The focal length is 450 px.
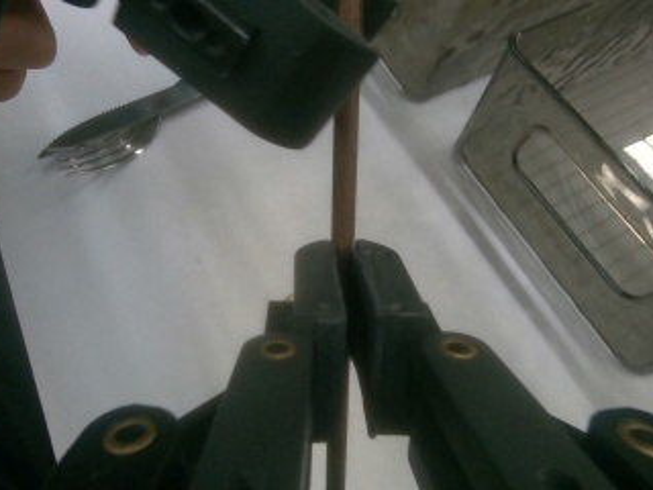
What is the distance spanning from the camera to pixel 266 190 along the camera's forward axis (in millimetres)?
240

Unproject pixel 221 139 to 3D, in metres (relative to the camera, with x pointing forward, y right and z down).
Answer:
(0.249, -0.060, -0.060)

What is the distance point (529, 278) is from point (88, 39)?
295mm

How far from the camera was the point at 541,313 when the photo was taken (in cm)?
22.5

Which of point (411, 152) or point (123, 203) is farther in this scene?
point (411, 152)

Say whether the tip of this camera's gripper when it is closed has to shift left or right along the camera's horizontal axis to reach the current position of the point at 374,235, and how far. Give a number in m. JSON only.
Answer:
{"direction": "right", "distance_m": 0.022}

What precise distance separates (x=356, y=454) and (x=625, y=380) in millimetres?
133

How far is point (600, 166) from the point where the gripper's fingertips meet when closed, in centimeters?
12.5

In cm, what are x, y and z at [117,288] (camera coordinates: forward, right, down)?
(21.3, -10.3, 2.2)

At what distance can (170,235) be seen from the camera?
0.225 metres

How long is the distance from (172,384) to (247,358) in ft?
0.497

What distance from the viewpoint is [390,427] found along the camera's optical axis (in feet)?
0.253

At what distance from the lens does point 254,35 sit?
0.223ft

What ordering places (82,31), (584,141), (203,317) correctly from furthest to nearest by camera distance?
1. (82,31)
2. (203,317)
3. (584,141)

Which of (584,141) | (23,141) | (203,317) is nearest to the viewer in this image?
(584,141)

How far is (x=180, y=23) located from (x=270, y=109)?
0.062ft

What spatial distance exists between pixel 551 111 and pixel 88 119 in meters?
0.230

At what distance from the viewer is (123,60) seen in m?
0.265

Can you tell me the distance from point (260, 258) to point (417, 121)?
12.5cm

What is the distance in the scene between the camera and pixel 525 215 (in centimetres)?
22.9

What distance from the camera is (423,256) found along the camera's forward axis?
23.2cm

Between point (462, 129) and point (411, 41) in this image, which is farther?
point (462, 129)

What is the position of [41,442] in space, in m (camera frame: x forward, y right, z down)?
(0.237, -0.158, 0.110)

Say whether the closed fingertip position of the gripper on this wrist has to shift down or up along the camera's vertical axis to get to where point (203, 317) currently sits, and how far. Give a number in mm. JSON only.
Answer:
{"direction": "down", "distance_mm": 28}

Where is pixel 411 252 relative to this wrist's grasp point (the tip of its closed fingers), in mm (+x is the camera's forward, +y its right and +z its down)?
(120, 41, -3)

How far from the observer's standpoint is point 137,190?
234mm
